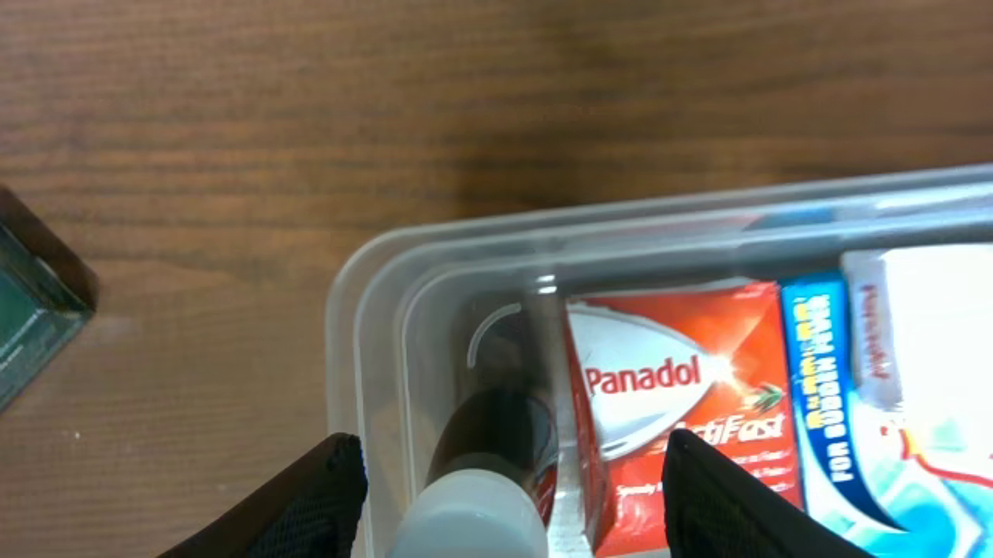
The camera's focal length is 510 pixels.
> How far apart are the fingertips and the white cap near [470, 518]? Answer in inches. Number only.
0.5
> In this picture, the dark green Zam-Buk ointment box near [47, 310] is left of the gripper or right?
left
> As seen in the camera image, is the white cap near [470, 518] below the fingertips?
yes
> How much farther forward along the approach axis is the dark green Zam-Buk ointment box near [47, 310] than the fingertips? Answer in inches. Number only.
3.7
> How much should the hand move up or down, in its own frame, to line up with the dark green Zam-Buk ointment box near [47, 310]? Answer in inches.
down by 0.8
